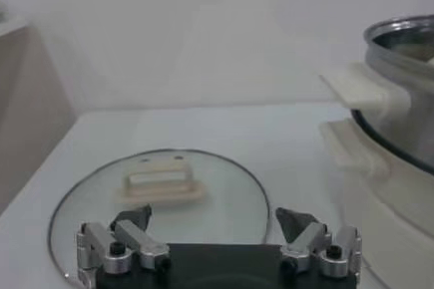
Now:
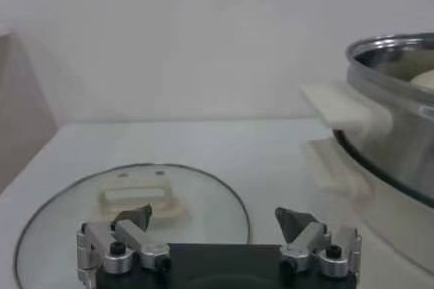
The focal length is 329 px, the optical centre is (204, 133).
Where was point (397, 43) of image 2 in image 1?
[414, 25]
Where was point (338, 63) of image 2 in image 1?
[356, 47]
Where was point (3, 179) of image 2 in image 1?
[26, 168]
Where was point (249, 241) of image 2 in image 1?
[269, 221]
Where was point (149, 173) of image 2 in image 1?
[169, 158]
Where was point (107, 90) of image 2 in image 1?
[123, 78]
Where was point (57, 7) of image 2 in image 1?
out of view
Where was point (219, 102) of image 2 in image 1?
[234, 88]
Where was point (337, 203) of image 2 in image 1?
[355, 183]
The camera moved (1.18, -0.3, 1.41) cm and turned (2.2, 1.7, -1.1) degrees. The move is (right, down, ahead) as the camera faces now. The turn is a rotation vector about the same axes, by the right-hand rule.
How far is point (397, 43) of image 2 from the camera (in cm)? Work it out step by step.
Match in image 1: (414, 25)
Lens distortion: small
With the camera's turn undone = (414, 25) rotated by (-2.2, -1.7, 1.1) degrees = (400, 44)
Disparity in x = 400 − 397 = 3 px, too small to triangulate
Depth by eye ≈ 34.6 cm
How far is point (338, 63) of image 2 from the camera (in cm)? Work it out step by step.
Match in image 1: (356, 47)
Lens distortion: small
With the camera's turn undone = (356, 47) rotated by (-2.2, -1.7, 1.1) degrees = (344, 64)
Disparity in x = 344 − 338 = 6 px, too small to triangulate
Depth by eye ≈ 64.6 cm
